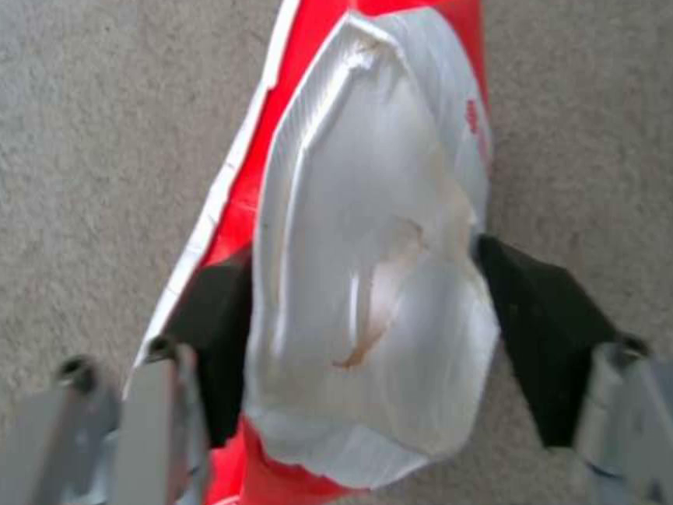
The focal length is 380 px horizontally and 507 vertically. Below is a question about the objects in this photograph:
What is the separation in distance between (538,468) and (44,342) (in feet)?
0.626

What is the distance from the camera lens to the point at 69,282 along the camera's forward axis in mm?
143

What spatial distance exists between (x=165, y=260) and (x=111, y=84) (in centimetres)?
5.8

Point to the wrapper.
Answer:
(374, 291)

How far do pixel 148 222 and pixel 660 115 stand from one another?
214 millimetres

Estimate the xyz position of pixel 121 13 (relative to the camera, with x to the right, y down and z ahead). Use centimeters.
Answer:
(-8.7, -7.2, 15.4)

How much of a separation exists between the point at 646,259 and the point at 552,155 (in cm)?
5.0

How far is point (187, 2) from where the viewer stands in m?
0.157

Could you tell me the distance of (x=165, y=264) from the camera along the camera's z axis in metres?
0.146

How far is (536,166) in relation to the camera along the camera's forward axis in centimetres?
15.3

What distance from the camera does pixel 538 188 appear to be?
152 millimetres

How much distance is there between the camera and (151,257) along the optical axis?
0.479ft

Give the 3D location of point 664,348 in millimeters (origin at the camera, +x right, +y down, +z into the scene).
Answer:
(132, 29, 147)

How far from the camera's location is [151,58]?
0.153 metres

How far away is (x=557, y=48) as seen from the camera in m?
0.159
